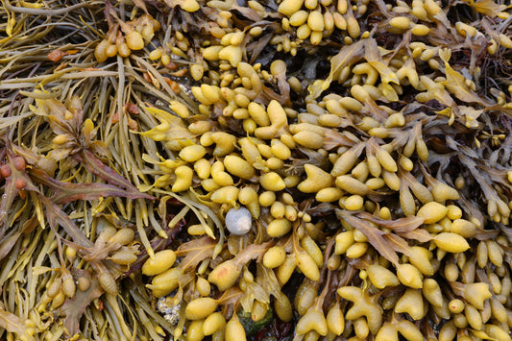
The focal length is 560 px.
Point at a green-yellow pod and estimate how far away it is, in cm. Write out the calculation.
Pixel: (362, 306)
Opposite edges: (342, 286), (379, 327)
Apparent span = √((379 − 342)² + (327 − 286)²) = 55 px
Physical span ≈ 3.0 cm
Distance from the camera = focal length × physical span ÷ apparent span = 560 × 3.0 ÷ 55 = 30.5 cm
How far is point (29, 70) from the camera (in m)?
0.37
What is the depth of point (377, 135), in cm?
33.1
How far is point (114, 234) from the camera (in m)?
0.33
